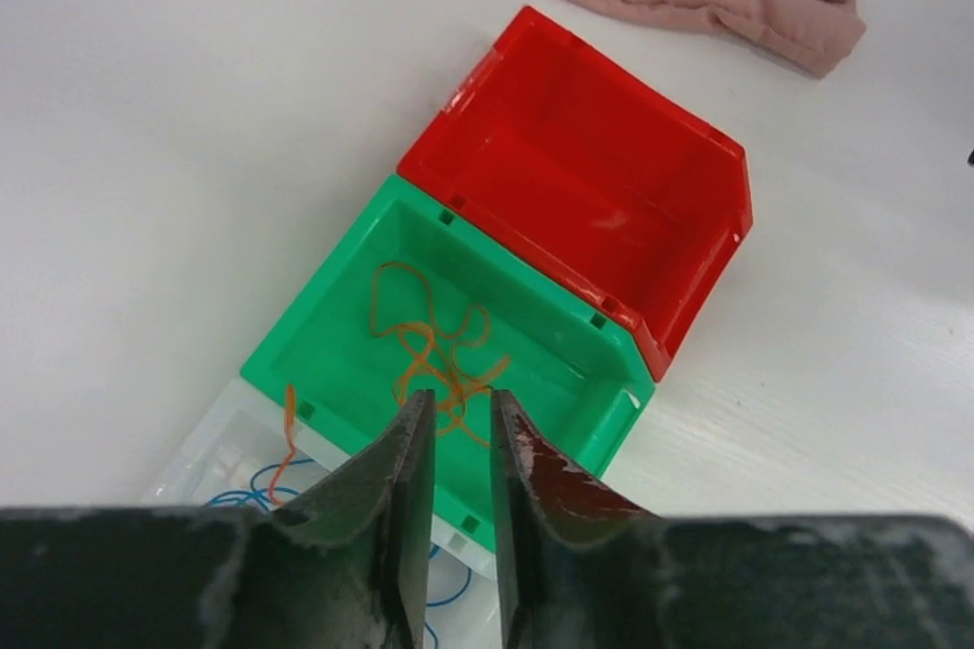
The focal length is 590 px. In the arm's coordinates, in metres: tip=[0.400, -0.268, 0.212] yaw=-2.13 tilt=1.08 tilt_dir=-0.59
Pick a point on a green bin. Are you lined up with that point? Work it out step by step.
Green bin: at (333, 291)
Where the gripper would land if lowered vertically: (446, 425)
Gap right in the image ≈ -0.055 m
Gap up in the image ≈ 0.061 m
Image right, in the arm's axes = (cos(yaw), sin(yaw)) = (cos(-2.13), sin(-2.13)) = (-0.531, -0.848)
Image up, in the arm's axes = (-sin(yaw), cos(yaw)) = (0.848, -0.531)
Move = gap right × image right + gap up × image up = -0.055 × (-0.531, -0.848) + 0.061 × (0.848, -0.531) = (0.081, 0.014) m
New position = tip + move = (0.400, -0.268) + (0.081, 0.014) = (0.481, -0.254) m
Length of the move = √(0.081² + 0.014²) = 0.082 m
Lined up (within 0.02 m)? 0.082 ≥ 0.02, so no
